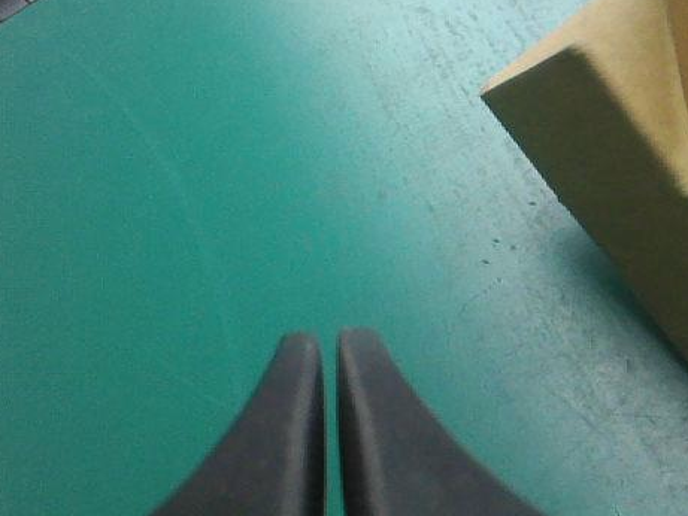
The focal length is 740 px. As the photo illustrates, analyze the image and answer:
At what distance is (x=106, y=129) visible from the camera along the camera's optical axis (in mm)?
565

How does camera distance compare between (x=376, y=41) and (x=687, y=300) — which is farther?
(x=376, y=41)

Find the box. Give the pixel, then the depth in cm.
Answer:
(682, 170), 26.1 cm

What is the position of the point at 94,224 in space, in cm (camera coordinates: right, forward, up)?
(-18.2, 53.3, 2.5)

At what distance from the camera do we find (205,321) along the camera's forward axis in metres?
0.469

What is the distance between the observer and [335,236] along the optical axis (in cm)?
45.7

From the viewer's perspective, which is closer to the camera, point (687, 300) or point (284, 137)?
point (687, 300)

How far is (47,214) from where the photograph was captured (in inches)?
21.83

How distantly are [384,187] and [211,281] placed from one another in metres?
0.128

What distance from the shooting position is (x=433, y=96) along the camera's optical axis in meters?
0.468

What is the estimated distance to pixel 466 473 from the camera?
0.079 metres

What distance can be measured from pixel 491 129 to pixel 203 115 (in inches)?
8.43

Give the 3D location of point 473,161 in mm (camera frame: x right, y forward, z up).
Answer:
(78, 442, 58)

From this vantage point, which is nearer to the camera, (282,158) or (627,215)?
(627,215)

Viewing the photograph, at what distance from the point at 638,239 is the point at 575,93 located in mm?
76

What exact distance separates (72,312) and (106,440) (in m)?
0.097

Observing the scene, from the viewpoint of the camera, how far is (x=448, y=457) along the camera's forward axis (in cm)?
8.2

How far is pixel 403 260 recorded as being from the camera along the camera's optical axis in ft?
1.429
